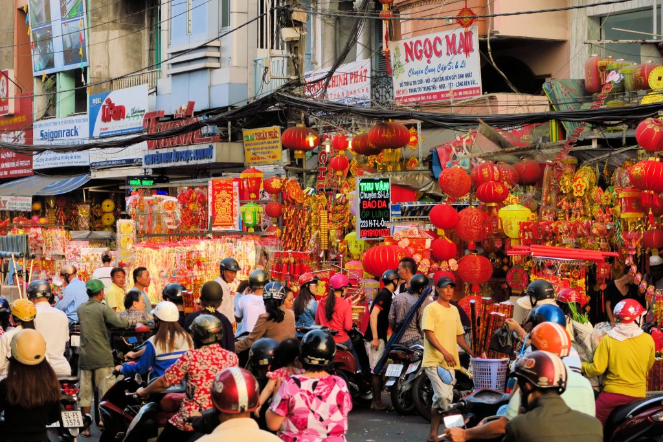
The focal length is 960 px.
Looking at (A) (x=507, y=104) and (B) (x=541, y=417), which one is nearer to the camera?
(B) (x=541, y=417)

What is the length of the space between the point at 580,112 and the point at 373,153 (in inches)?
201

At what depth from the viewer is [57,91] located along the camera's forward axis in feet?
111

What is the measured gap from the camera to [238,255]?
1678 centimetres

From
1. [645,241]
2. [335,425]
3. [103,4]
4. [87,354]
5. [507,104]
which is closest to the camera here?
[335,425]

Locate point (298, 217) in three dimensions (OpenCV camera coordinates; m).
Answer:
(-0.69, -0.08, 20.17)

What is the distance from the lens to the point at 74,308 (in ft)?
44.0

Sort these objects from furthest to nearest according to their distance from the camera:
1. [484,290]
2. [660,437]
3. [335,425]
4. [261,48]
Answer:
[261,48], [484,290], [660,437], [335,425]

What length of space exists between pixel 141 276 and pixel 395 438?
366 cm

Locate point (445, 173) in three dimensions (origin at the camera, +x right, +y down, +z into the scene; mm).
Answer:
(1862, -770, 15570)

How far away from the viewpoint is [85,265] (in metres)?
19.3

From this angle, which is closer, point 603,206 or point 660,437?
point 660,437

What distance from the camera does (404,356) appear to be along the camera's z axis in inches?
431

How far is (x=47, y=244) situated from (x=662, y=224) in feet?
50.2

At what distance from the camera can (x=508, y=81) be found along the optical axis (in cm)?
2045

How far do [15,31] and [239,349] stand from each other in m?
31.8

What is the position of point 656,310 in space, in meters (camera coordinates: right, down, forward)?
(4.12, 1.14, 12.12)

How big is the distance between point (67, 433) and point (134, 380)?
2.96ft

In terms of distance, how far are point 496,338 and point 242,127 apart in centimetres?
1825

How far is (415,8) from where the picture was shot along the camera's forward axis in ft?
71.6

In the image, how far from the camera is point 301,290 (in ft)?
40.1

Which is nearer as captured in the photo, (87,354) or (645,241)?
(87,354)

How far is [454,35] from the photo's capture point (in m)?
19.1
